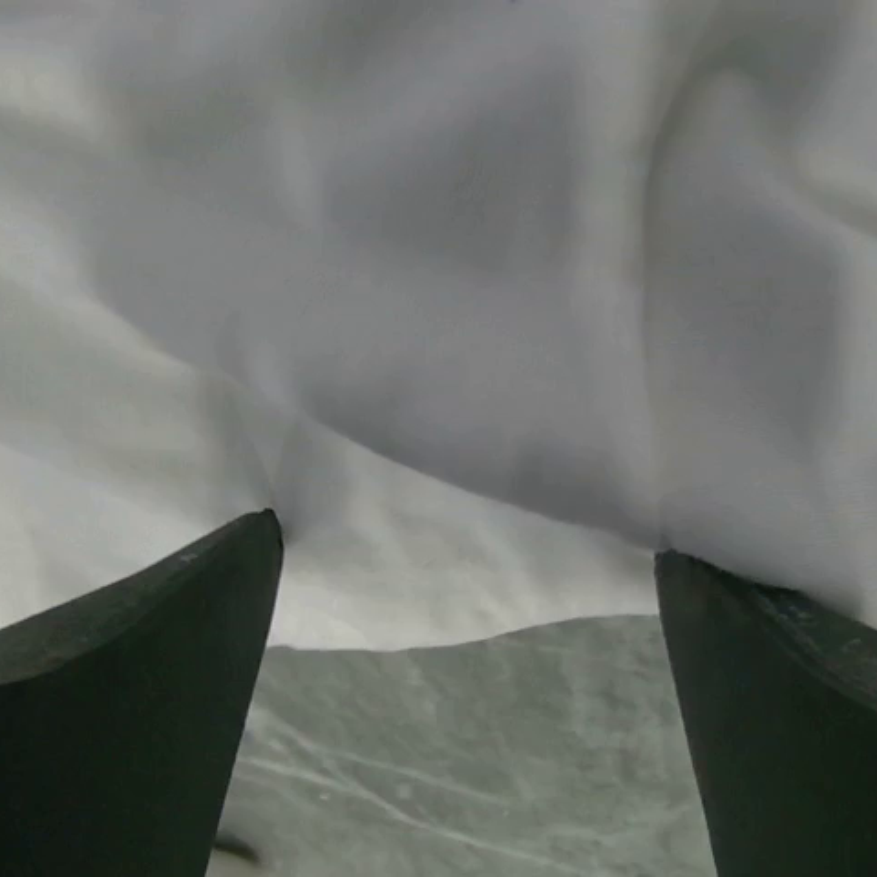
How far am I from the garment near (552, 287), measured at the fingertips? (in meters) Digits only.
0.053
